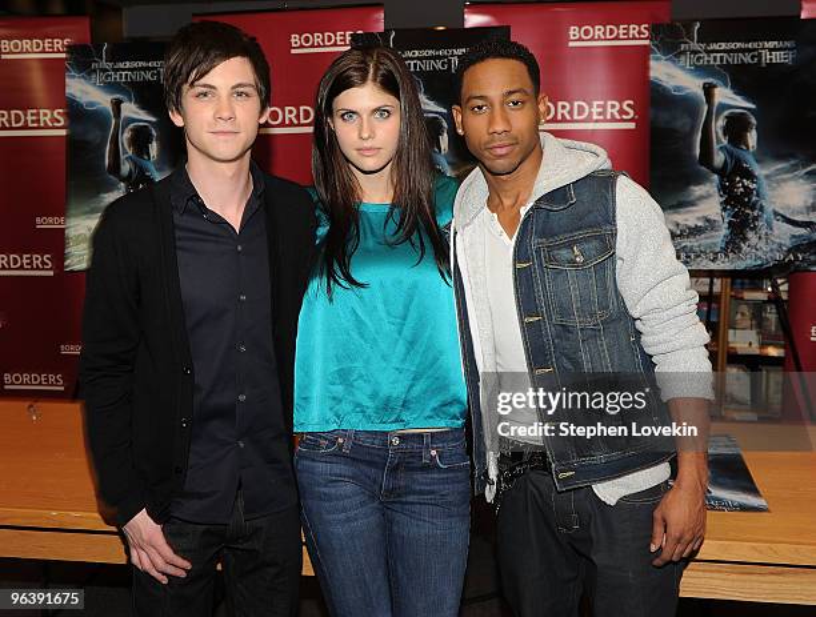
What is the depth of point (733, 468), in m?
2.38
